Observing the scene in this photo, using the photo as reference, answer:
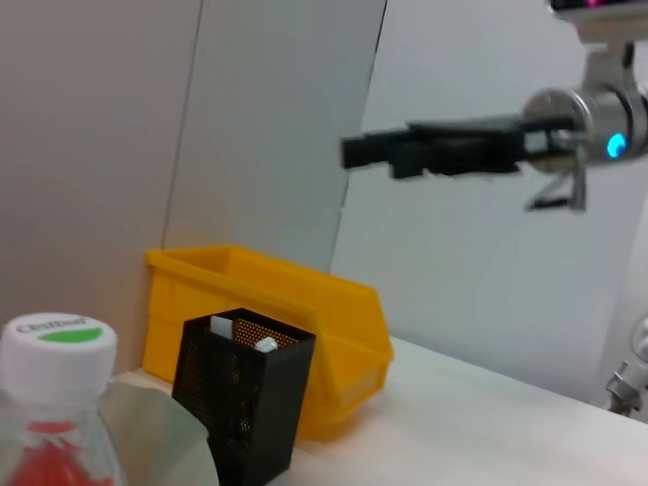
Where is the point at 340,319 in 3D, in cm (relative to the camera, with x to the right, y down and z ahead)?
(2.4, 7.6, 63.3)

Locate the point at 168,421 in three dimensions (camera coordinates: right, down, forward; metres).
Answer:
(-0.099, 0.117, 0.413)

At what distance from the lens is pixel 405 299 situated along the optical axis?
93.4 centimetres

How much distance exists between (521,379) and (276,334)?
1.715ft

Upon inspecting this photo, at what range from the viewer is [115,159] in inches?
20.26

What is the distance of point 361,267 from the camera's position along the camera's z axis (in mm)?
957

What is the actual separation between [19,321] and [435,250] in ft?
2.52

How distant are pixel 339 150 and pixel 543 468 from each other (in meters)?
0.50

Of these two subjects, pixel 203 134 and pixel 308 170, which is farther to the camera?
pixel 308 170

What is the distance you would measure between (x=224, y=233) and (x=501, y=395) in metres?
0.39

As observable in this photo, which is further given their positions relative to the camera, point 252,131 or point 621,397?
point 621,397

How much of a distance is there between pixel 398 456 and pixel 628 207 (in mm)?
488

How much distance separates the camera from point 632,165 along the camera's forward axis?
0.81 m

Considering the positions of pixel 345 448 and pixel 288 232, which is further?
pixel 288 232

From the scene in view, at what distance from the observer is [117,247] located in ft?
1.78

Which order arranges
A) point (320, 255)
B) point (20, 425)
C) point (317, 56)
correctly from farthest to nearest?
point (320, 255) → point (317, 56) → point (20, 425)

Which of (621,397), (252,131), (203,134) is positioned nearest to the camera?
(203,134)

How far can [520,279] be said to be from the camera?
2.844 feet

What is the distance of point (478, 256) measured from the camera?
34.91 inches

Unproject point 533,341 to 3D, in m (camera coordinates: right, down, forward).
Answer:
(0.301, 0.134, 0.867)

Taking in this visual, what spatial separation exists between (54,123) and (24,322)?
30.6 cm

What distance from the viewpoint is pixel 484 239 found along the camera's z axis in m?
0.88

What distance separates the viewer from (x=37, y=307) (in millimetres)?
483
